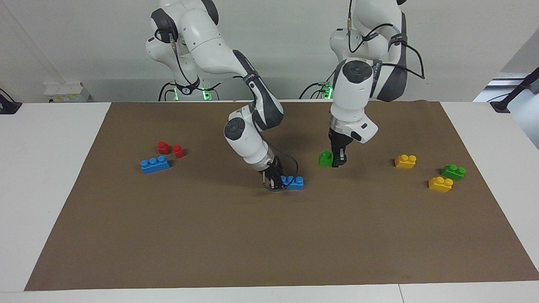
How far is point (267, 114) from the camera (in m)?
0.765
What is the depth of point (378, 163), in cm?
104.2
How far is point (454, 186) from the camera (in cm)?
98.3
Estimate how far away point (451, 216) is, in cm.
92.2
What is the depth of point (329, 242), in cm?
86.1
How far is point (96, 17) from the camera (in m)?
1.502
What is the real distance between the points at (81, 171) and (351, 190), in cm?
103.6
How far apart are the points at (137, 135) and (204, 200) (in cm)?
44.2
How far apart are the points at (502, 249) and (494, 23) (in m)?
1.543
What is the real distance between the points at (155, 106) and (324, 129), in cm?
79.0
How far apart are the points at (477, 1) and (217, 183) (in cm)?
183.8
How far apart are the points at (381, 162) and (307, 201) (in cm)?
35.9
